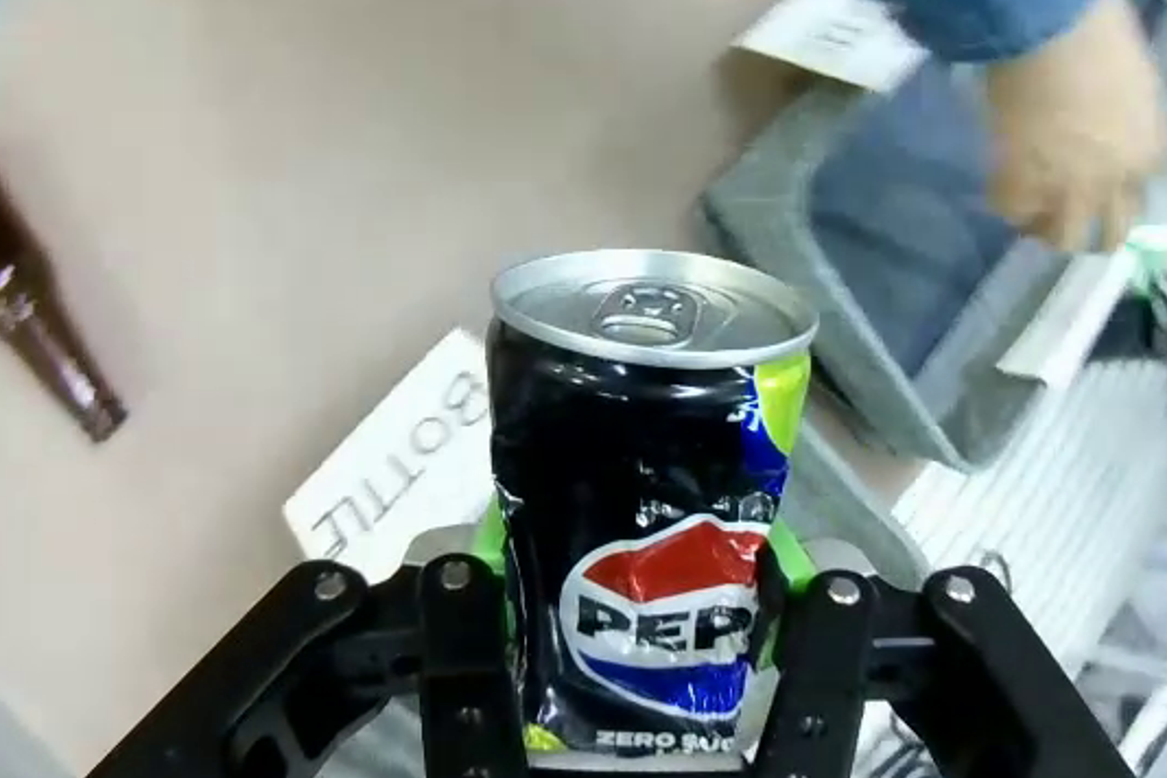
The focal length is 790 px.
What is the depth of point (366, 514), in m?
0.346
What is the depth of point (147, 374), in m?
0.371
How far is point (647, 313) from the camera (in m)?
0.125
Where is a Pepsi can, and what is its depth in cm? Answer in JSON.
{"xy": [645, 368], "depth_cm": 10.8}
